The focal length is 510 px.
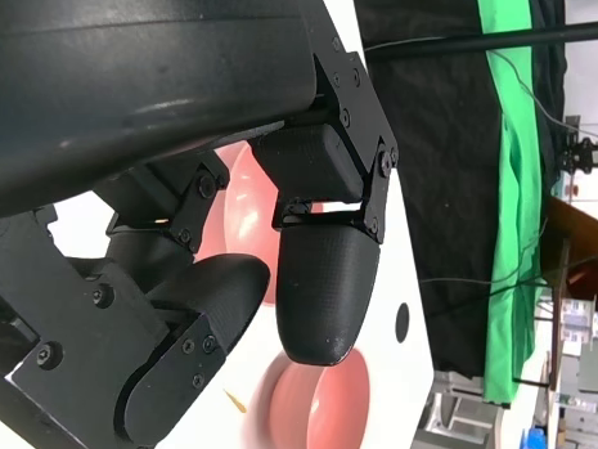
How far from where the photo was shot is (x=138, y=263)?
4.89 inches

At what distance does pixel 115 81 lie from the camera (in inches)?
2.47

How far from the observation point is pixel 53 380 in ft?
0.26

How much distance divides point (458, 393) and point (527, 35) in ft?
2.44

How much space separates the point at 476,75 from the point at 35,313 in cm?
83.2

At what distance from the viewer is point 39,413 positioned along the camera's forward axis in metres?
0.08

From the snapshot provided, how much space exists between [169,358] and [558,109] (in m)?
1.31

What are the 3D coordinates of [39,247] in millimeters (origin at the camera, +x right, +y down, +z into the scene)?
(-37, 3, 75)

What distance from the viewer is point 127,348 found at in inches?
3.56

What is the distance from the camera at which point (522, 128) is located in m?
0.87

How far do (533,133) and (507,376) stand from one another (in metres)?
0.48

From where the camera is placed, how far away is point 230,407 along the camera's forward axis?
393mm

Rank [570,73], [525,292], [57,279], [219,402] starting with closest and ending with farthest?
[57,279]
[219,402]
[525,292]
[570,73]

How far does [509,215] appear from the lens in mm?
877

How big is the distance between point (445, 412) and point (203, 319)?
2.82 m

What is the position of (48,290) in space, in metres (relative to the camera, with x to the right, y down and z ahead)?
(-0.037, 0.010, 0.077)

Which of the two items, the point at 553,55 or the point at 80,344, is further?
the point at 553,55

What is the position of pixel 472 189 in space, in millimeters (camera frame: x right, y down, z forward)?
(305, -61, 880)

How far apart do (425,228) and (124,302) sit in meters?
0.90

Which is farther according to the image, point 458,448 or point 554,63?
point 458,448

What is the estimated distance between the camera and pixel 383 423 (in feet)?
2.18

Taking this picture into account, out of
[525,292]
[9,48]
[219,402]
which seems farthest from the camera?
[525,292]
